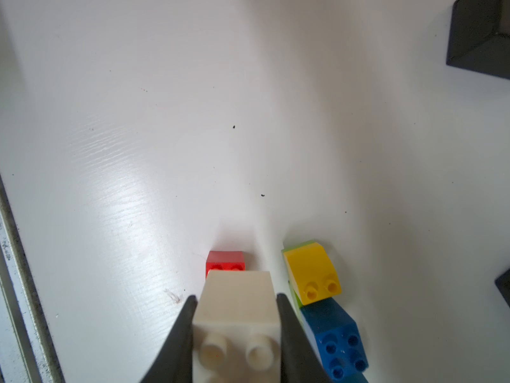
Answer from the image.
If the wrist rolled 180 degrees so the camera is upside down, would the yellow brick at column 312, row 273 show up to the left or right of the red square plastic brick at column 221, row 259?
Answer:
Left.
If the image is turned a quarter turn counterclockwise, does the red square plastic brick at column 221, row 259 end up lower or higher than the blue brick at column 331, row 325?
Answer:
Lower.
